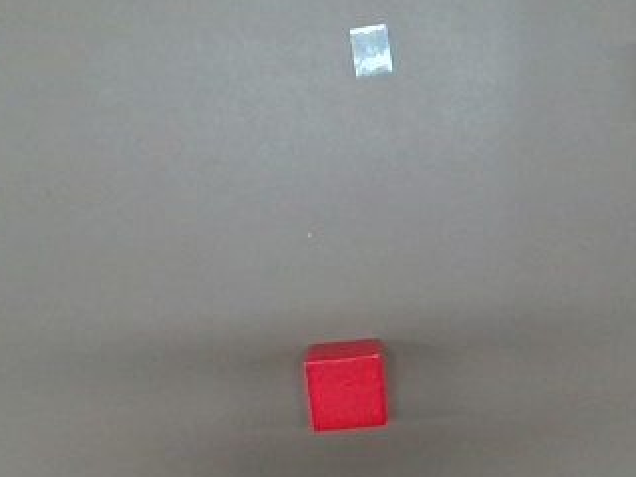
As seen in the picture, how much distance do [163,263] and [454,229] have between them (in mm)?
200

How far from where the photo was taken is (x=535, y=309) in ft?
1.73

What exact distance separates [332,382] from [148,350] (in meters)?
0.14

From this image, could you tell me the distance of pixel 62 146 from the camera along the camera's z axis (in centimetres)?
53.2

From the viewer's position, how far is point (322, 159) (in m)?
0.53

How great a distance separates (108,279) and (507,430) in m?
0.30

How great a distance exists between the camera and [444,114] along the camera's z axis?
1.710 feet

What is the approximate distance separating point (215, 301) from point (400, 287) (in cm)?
12.8

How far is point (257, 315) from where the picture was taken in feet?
1.75

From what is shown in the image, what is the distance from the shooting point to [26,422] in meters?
0.55

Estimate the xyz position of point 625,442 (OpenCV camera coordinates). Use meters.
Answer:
(0.219, 0.145, 0.530)

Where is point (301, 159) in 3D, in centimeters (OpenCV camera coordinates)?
(-1.1, -5.1, 52.7)

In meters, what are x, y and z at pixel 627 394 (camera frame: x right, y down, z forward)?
(0.218, 0.110, 0.528)

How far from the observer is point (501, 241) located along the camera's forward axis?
52.5 cm

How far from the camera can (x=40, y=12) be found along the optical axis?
527mm

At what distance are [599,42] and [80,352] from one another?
0.41 m

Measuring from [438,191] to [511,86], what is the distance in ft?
0.27

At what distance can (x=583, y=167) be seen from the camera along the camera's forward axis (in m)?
0.52
